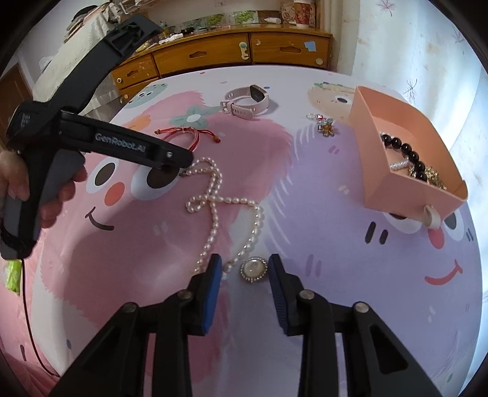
The way the orange box seen at (393, 192) must go, vertically in the frame, to land at the watch is up.
Centring the orange box seen at (393, 192) horizontally in the photo means moving it to the left.
Left/right direction to push the orange box seen at (393, 192) to the charm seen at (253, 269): left.
